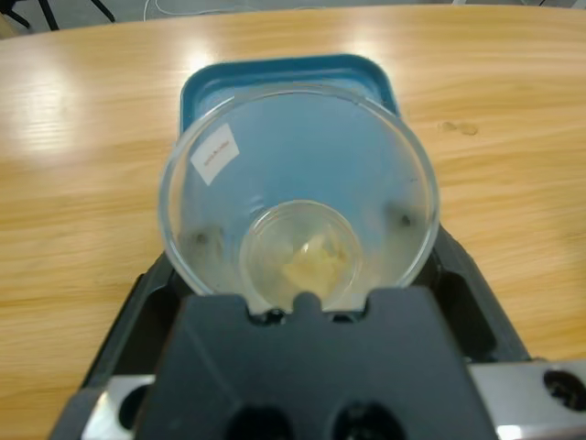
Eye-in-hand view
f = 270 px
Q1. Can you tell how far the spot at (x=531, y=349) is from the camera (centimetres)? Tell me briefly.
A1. Approximately 16.9 cm.

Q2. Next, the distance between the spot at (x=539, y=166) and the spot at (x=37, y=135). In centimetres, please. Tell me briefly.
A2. ~40.8 cm

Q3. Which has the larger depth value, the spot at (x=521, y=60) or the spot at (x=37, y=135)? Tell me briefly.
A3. Looks like the spot at (x=521, y=60).

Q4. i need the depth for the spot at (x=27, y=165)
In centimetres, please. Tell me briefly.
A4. About 20.5 cm from the camera.

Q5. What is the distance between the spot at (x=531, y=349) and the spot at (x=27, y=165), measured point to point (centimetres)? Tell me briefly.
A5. Roughly 38.1 cm.

